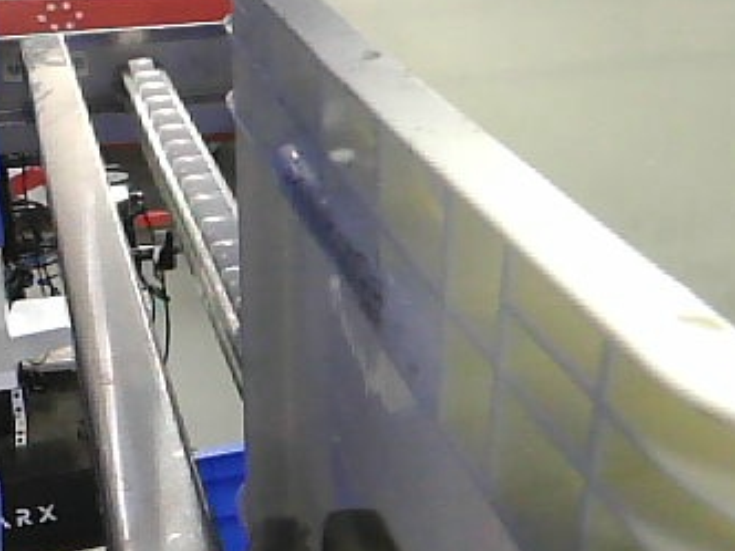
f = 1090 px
Operator: Say the depth of the surface at <687, 370>. Reply in plain English.
Robot: I'd say 122 millimetres.
Operator: Let me know whether the surface at <353, 268> is farther from the camera than 600 millimetres. Yes or no?
Robot: No.
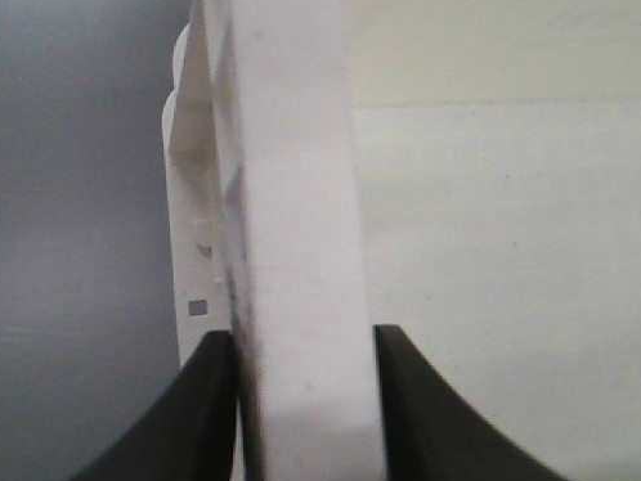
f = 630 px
Operator: Say the depth of the surface at <382, 364>. Reply in plain English.
Robot: I'd say 104 millimetres.
Operator: Let me know whether the surface at <276, 471> is farther from the camera than 100 millimetres. Yes or no?
Robot: No.
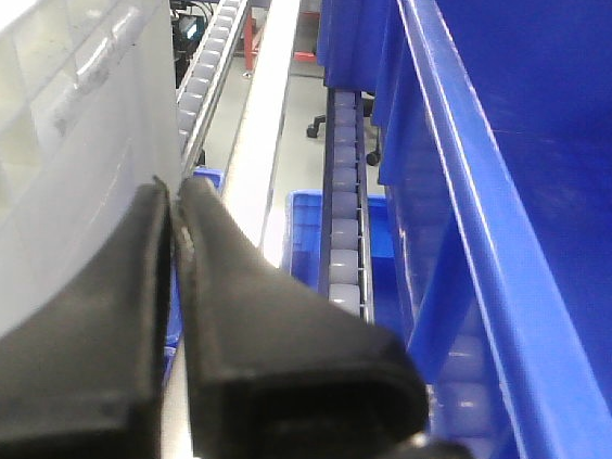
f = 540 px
Operator: Say the depth of the surface at <515, 257>. Reply in plain English.
Robot: I'd say 153 millimetres.
Operator: Let me know whether the surface at <461, 190> is farther from the camera than 400 millimetres. Yes or no?
Robot: No.
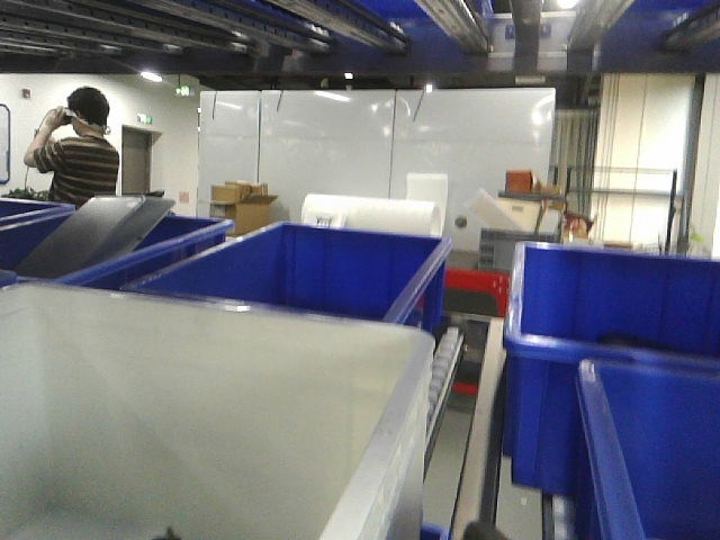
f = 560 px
Operator: Say the depth of the surface at <259, 324>. Reply in plain English.
Robot: I'd say 433 millimetres.
Operator: Let me know whether the surface at <617, 282> is farther from the camera than 2000 millimetres. Yes or no?
Robot: No.
